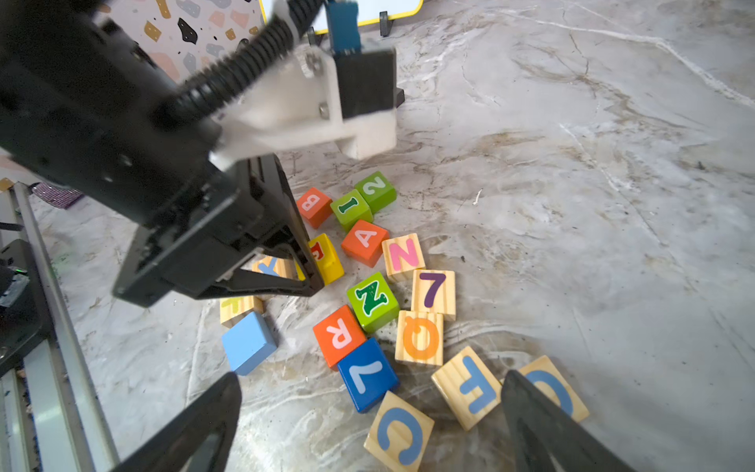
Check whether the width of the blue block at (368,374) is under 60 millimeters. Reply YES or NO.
YES

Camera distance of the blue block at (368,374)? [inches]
6.4

